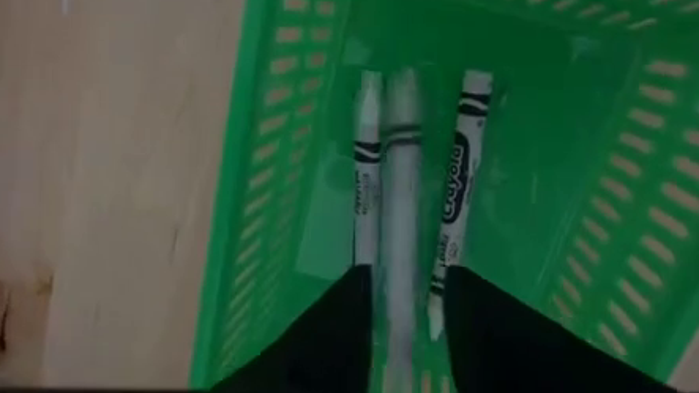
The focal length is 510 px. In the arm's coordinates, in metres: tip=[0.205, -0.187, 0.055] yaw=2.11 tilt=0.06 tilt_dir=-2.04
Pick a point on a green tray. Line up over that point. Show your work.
Green tray: pixel (661, 44)
Going straight down, the gripper lands at: (403, 211)
Offset right in the image ~ 0.070 m
Offset up in the image ~ 0.051 m
Image right, in the arm's axes = (cos(yaw), sin(yaw)) = (cos(2.11), sin(2.11)) = (-0.513, 0.858)
Image up, in the arm's axes = (-sin(yaw), cos(yaw)) = (-0.858, -0.513)
Move = offset right * image right + offset up * image up = 0.070 * (-0.513, 0.858) + 0.051 * (-0.858, -0.513) = (-0.080, 0.034) m
Target = tip + move = (0.205, -0.187) + (-0.080, 0.034) = (0.125, -0.153) m
Length of the move = sqrt((-0.080)**2 + 0.034**2) = 0.087 m
Already lined up (within 0.02 m)? 0.087 >= 0.02, so no
